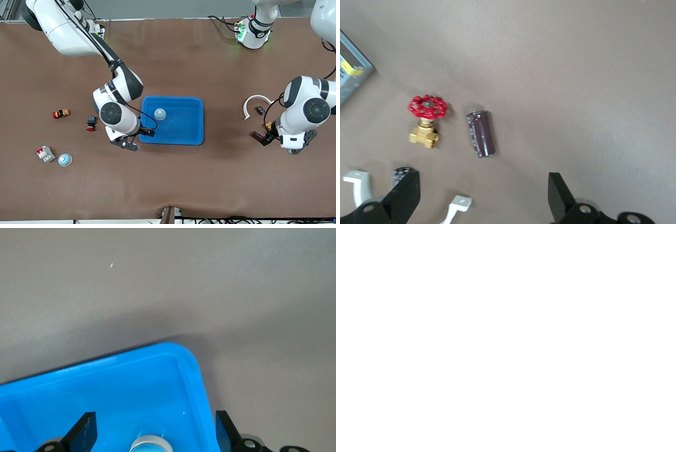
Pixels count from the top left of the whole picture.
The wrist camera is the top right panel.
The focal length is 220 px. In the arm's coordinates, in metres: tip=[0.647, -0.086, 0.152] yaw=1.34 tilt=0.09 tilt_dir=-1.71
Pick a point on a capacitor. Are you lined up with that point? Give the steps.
Capacitor: at (481, 134)
Spot straight below the gripper: (501, 133)
Offset right in the image ≈ -0.026 m
Offset up in the image ≈ 0.004 m
Image right, in the arm's axes = (cos(yaw), sin(yaw)) = (cos(1.34), sin(1.34)) = (0.229, 0.973)
Image up, in the arm's axes = (-sin(yaw), cos(yaw)) = (-0.973, 0.229)
Move = offset right × image right + offset up × image up = -0.026 × (0.229, 0.973) + 0.004 × (-0.973, 0.229) = (-0.010, -0.024) m
Goal = tip + move = (0.647, -0.086) + (-0.010, -0.024) = (0.637, -0.110) m
Distance to move = √((-0.010)² + (-0.024)²) = 0.026 m
Lined up (within 0.02 m)? 0.026 ≥ 0.02, so no
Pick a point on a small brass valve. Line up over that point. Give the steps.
Small brass valve: at (426, 122)
Spot straight below the gripper: (501, 133)
Offset right in the image ≈ -0.103 m
Offset up in the image ≈ 0.021 m
Image right, in the arm's axes = (cos(yaw), sin(yaw)) = (cos(1.34), sin(1.34)) = (0.229, 0.973)
Image up, in the arm's axes = (-sin(yaw), cos(yaw)) = (-0.973, 0.229)
Move = offset right × image right + offset up × image up = -0.103 × (0.229, 0.973) + 0.021 × (-0.973, 0.229) = (-0.044, -0.095) m
Goal = tip + move = (0.647, -0.086) + (-0.044, -0.095) = (0.603, -0.181) m
Distance to move = √((-0.044)² + (-0.095)²) = 0.105 m
Lined up before the move (within 0.02 m)? 0.105 ≥ 0.02, so no
